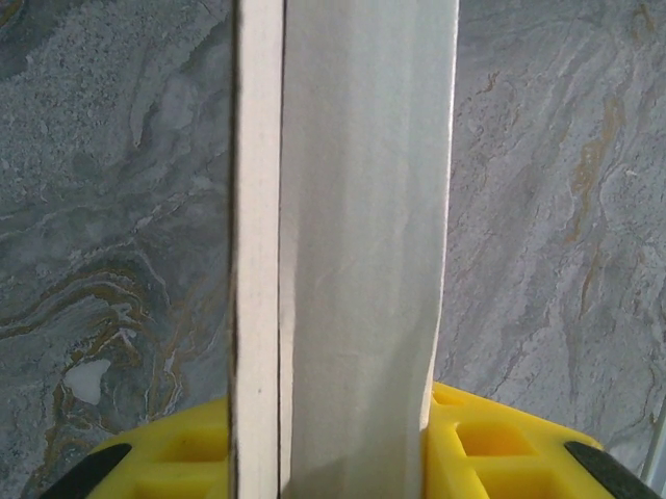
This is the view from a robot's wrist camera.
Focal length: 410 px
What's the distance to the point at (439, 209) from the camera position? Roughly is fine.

Roughly 6 centimetres

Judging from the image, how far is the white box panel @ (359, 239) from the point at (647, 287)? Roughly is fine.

Roughly 23 centimetres

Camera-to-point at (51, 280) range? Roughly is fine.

Roughly 18 centimetres

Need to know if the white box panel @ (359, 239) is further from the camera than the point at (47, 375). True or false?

False

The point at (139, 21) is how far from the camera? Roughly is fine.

Roughly 18 centimetres

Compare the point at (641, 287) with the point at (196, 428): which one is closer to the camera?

The point at (196, 428)

